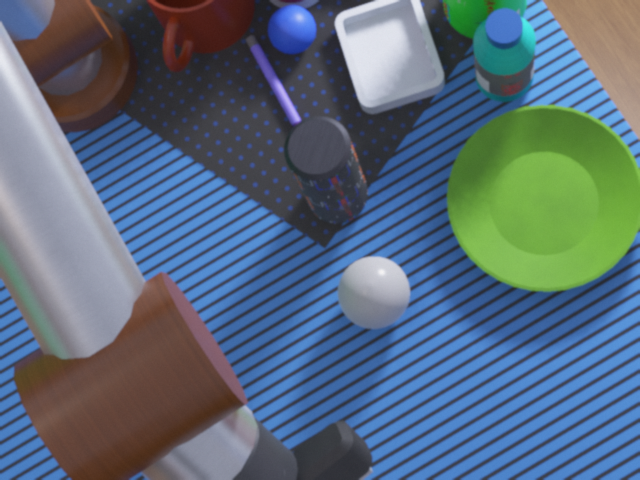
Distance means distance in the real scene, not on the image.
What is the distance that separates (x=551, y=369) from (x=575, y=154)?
186 millimetres

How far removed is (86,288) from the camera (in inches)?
26.65

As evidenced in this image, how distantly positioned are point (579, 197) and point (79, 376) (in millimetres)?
551

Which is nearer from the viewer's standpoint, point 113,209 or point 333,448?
point 333,448

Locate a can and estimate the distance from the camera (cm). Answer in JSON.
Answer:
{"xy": [326, 169], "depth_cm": 98.8}

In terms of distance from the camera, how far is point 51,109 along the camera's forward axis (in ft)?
3.752

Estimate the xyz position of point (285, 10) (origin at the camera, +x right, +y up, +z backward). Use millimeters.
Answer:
(-30, 203, -1130)

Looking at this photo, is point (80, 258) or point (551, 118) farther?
point (551, 118)

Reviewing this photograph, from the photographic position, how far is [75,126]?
45.45 inches

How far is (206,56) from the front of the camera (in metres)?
1.174

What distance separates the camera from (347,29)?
1.158 metres

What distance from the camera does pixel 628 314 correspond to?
41.79 inches

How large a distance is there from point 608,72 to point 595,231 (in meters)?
0.887

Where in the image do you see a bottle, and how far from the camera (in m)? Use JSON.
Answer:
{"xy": [504, 56], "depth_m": 1.044}

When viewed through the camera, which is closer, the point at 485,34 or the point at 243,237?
the point at 485,34

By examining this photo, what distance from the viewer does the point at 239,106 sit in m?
1.157

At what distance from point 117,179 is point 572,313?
0.420 m

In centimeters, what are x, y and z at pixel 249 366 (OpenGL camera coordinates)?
(-6.0, -10.8, -109.6)

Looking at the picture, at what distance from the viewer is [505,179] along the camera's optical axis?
1101 mm
